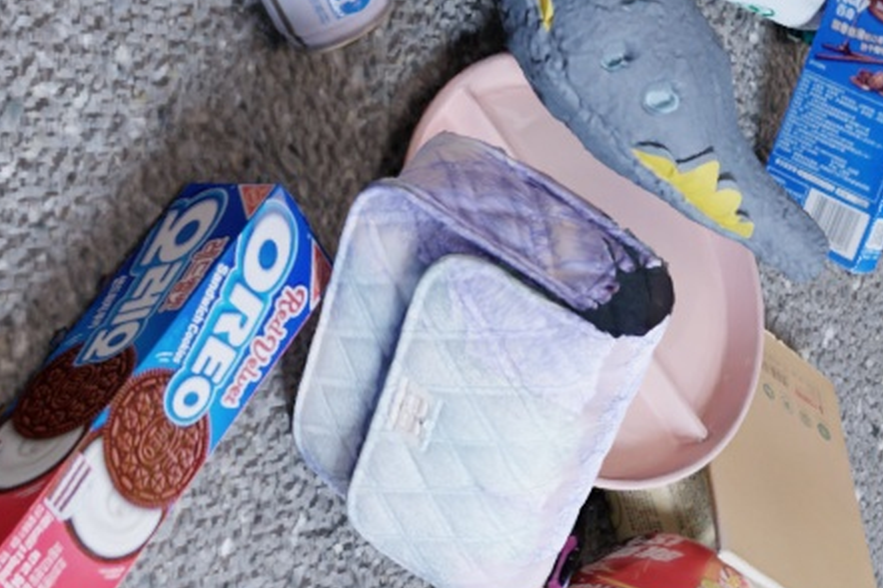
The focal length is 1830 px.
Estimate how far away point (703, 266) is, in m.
0.903
